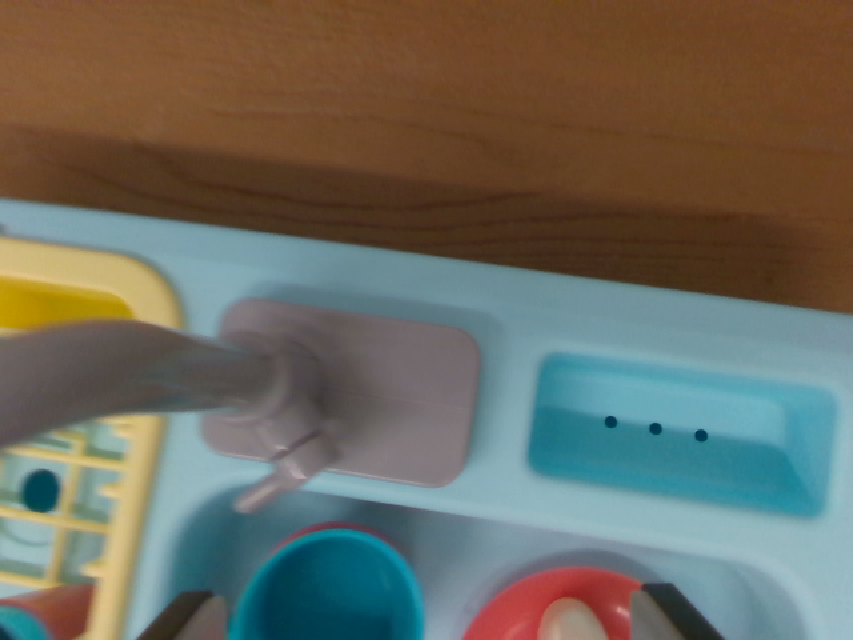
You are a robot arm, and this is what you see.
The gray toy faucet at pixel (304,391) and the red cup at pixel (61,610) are 12.9 cm apart.
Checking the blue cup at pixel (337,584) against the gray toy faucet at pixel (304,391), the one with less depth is the gray toy faucet.
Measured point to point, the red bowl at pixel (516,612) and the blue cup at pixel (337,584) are 6.7 cm apart.
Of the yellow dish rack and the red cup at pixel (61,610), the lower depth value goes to the red cup.
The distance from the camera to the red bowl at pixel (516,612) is 30.5 cm.
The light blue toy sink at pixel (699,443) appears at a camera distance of 30.0 cm.
